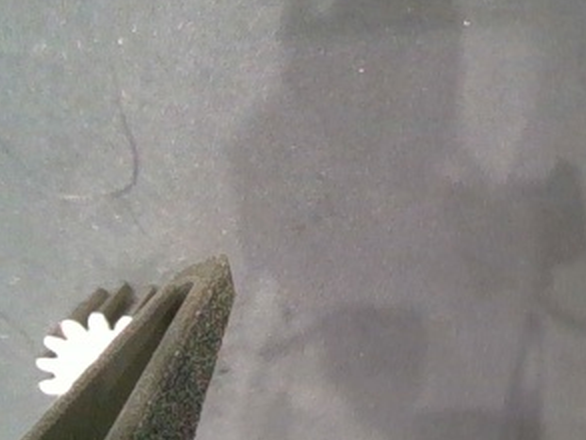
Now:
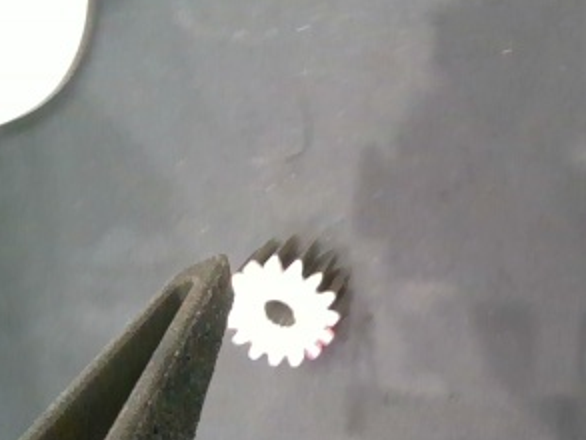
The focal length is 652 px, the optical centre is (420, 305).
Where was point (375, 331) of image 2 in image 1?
[234, 383]
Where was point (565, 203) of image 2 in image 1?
[434, 233]
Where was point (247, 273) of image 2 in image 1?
[66, 334]
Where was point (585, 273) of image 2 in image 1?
[460, 306]
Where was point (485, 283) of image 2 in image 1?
[353, 322]
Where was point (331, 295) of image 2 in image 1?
hidden
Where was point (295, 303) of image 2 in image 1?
hidden
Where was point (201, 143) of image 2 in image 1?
[0, 175]
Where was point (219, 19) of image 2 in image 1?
[11, 27]
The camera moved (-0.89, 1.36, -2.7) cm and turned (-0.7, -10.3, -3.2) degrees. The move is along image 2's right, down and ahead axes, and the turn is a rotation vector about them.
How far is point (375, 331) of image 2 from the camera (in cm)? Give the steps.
In image 1: (234, 383)
Lens distortion: small
Corrected for the turn = (234, 383) rotated by (0.7, 10.3, 3.2) degrees = (352, 365)
Shift in y = 365 − 331 = 34 px
Pixels from centre = 365 − 305 = 60 px
Depth = (focal length × move down − pixels from centre × move ahead) / shift = (652 × 1.36 − 60 × (-2.7)) / 34 = (886.72 − (-162)) / 34 = 1048.72 / 34 = 30.8 cm
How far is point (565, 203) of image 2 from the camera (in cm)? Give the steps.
In image 1: (434, 233)
Lens distortion: small
Corrected for the turn = (434, 233) rotated by (0.7, 10.3, 3.2) degrees = (557, 228)
Shift in y = 228 − 203 = 25 px
Pixels from centre = 228 − 305 = -77 px
Depth = (focal length × move down − pixels from centre × move ahead) / shift = (652 × 1.36 − (-77) × (-2.7)) / 25 = (886.72 − 207.9) / 25 = 678.82 / 25 = 27.2 cm
